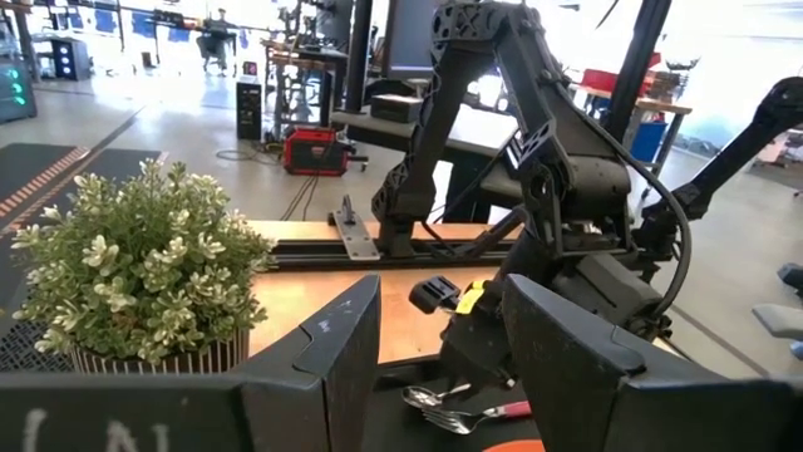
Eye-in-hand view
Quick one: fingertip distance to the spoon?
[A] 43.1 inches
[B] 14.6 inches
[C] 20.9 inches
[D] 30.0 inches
B

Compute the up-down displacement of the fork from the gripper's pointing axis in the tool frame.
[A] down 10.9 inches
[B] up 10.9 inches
A

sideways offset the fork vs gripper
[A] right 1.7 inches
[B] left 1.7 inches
A

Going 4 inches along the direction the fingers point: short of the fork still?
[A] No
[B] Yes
B

